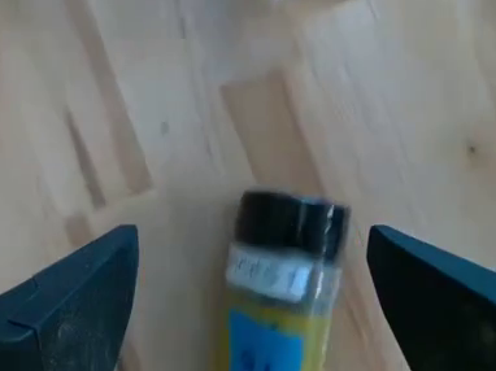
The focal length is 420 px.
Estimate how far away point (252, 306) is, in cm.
15.1
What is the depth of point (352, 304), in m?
0.196
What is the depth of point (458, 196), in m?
0.208
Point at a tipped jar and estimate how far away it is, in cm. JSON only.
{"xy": [279, 288], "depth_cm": 14.9}
